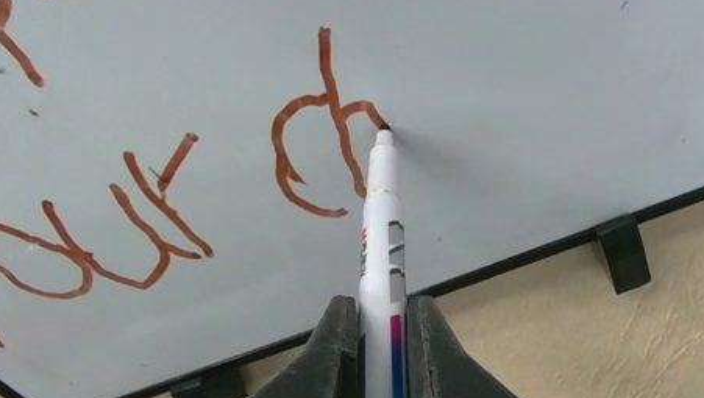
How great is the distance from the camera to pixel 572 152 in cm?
19.9

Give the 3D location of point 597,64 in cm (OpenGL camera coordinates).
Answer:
(6.6, 3.6, -18.2)

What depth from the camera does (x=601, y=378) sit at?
23.9 centimetres

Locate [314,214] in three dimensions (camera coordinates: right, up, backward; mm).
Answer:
(-11, -5, -210)

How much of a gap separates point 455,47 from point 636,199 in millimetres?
83

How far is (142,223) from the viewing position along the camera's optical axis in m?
0.210

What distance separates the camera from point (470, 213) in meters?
0.212

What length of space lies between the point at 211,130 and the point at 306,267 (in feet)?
0.191

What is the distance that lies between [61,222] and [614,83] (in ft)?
0.543

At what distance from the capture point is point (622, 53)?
0.592 feet

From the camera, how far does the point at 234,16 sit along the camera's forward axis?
0.558 ft

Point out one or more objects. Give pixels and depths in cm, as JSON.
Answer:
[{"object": "whiteboard", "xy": [593, 28], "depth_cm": 17.5}, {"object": "white marker", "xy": [381, 223], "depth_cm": 15.7}]

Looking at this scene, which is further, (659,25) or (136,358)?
(136,358)

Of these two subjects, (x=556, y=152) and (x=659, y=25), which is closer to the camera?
(x=659, y=25)

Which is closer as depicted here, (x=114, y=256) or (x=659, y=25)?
(x=659, y=25)

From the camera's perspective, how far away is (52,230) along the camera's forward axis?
0.686ft

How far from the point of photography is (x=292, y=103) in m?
0.186

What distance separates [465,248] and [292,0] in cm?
9.8
